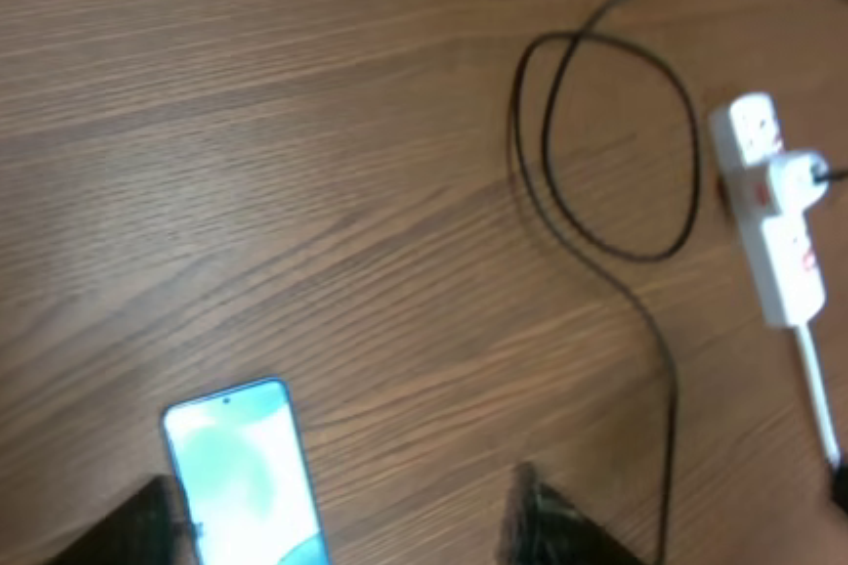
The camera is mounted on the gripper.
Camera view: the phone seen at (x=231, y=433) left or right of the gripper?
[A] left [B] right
[A]
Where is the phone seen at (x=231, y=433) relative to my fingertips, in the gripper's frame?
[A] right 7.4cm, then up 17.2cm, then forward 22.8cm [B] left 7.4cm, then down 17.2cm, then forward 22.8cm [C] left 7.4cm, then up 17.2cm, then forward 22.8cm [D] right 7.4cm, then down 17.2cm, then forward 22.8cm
[B]
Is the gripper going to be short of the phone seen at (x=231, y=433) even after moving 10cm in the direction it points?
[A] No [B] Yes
[B]
